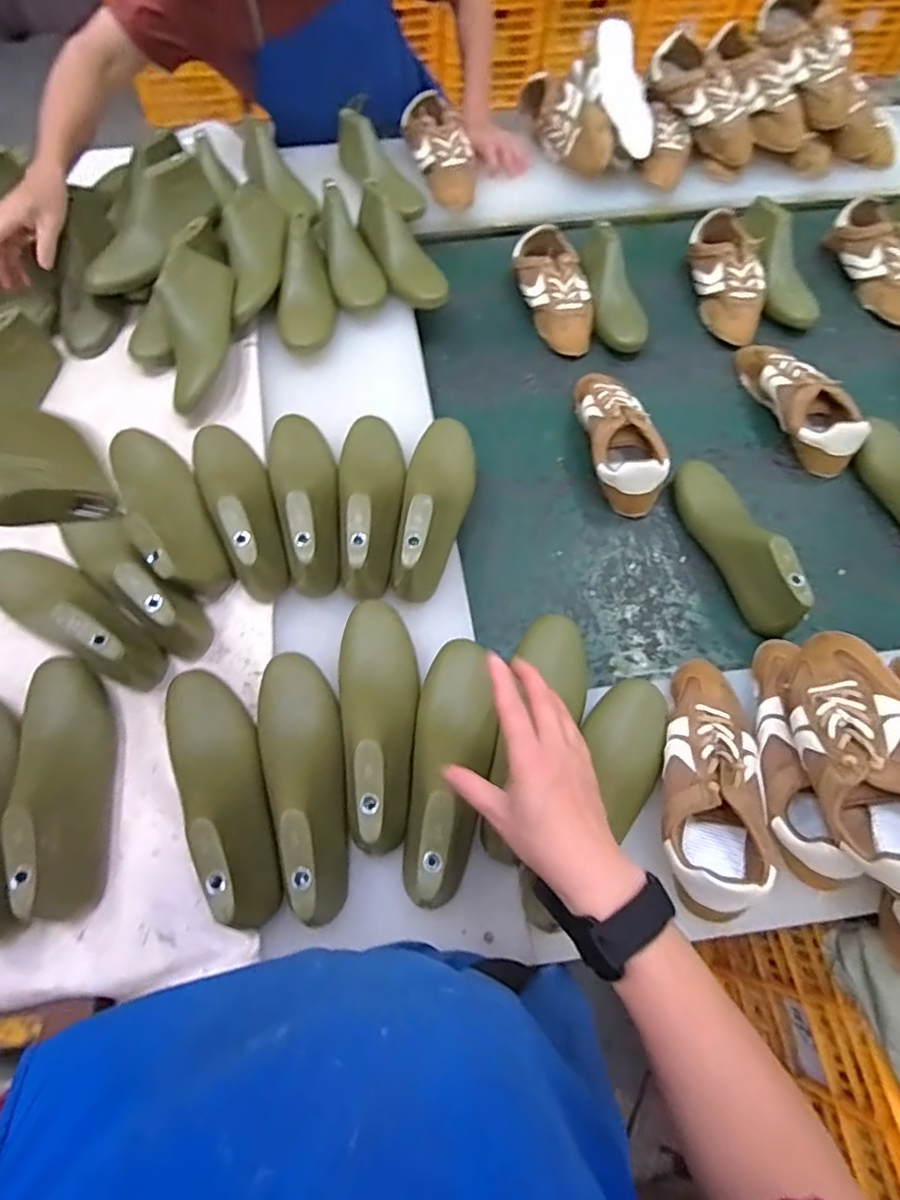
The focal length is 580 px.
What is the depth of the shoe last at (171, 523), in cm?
67.0
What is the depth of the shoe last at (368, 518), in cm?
67.2
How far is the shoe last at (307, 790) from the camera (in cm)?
53.8
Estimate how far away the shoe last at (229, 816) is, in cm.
53.4
